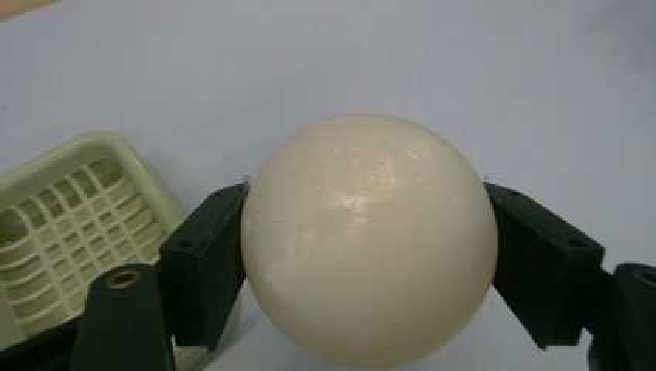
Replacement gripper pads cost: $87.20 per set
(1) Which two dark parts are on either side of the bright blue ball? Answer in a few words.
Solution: Gripper fingers, but the ball is cream-white
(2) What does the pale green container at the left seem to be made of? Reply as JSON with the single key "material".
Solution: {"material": "plastic"}
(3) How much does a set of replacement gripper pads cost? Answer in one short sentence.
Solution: A set of replacement gripper pads costs $87.20.
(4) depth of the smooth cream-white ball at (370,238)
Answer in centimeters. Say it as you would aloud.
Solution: seven centimetres
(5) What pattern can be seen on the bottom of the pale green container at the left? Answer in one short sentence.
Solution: It has a grid of crossing slats with gaps between them.
